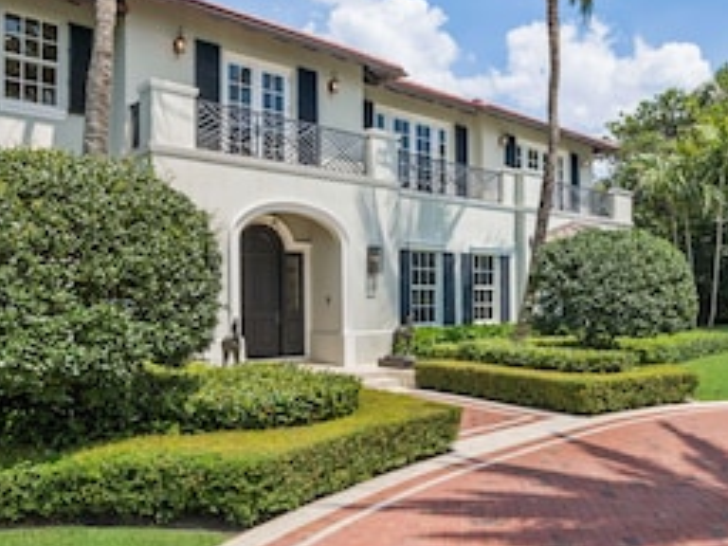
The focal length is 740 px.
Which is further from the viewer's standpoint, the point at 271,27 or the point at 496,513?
the point at 271,27

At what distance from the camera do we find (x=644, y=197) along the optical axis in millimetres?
27598

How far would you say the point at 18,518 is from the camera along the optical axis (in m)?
7.36

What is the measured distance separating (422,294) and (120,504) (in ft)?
44.2

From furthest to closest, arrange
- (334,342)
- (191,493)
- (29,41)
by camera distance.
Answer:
1. (334,342)
2. (29,41)
3. (191,493)

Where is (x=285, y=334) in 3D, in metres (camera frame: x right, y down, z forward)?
(-1.82, 1.57, 18.78)

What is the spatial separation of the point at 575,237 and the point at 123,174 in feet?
34.6

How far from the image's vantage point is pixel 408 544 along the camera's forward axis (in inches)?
254

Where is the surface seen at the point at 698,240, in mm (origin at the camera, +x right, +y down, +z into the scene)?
(13722, -1309, 28897)

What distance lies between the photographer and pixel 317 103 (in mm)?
18069

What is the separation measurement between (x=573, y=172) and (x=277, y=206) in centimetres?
1497

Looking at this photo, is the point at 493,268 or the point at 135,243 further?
the point at 493,268

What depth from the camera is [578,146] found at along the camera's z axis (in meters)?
27.0

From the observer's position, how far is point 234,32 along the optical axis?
16.7 metres

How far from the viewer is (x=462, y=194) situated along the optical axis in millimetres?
21492

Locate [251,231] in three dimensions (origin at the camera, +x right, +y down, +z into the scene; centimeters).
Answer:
(-258, -95, 1852)

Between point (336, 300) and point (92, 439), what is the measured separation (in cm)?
981

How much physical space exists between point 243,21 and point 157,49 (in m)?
1.86

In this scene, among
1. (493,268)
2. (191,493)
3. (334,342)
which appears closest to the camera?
(191,493)

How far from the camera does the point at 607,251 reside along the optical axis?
15417 millimetres

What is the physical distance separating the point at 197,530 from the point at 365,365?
1055 cm

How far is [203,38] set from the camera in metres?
16.3
